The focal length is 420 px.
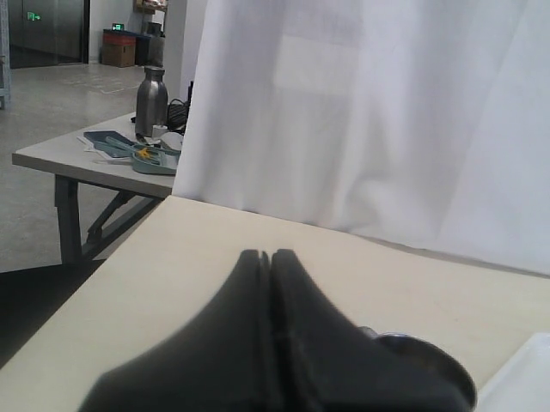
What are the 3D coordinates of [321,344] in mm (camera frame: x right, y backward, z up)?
(8, -69, -26)

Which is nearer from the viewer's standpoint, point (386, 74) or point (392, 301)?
point (392, 301)

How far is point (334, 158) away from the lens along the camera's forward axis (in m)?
0.690

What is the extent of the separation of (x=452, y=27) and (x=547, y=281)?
416 millimetres

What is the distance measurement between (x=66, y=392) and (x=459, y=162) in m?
0.578

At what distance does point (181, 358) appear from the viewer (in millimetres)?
63

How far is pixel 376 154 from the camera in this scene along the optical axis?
665 mm

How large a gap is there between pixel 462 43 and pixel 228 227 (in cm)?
44.4

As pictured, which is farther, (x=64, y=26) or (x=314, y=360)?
(x=64, y=26)

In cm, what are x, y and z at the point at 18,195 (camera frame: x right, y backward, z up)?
(-127.6, -214.3, -4.3)

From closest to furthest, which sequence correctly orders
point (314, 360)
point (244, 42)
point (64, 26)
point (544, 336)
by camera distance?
1. point (314, 360)
2. point (544, 336)
3. point (244, 42)
4. point (64, 26)

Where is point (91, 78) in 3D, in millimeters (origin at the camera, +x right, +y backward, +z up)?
(-2044, -4805, 1220)

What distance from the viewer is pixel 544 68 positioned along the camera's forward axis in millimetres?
605

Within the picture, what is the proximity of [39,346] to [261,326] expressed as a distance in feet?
1.301

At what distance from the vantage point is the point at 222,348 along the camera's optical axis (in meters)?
0.067

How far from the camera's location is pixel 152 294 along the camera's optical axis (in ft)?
1.600

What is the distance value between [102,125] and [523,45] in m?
1.012

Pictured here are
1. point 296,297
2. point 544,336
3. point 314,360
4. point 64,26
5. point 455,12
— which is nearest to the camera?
point 314,360

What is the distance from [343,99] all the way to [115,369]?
0.486 m

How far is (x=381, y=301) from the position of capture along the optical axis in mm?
543

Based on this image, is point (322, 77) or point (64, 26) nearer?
point (322, 77)

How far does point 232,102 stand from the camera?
711 mm

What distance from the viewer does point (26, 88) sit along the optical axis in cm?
393.3
